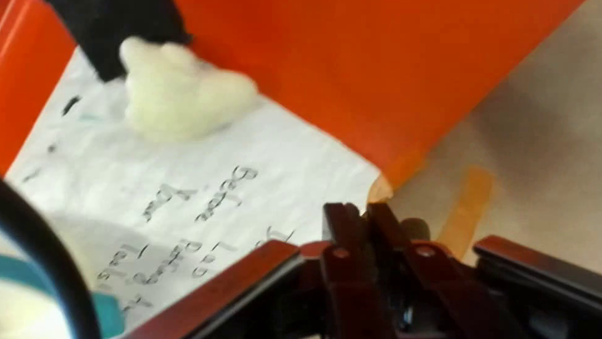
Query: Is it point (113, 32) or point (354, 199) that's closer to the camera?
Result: point (113, 32)
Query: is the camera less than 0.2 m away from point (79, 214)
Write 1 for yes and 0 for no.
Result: 0
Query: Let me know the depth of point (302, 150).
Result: roughly 0.285 m
